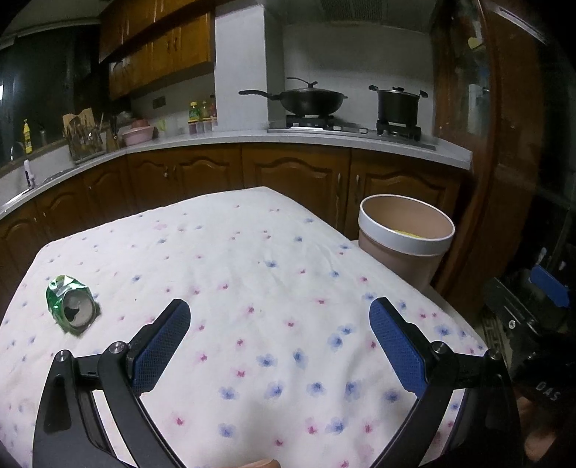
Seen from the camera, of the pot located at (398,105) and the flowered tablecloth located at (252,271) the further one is the pot.
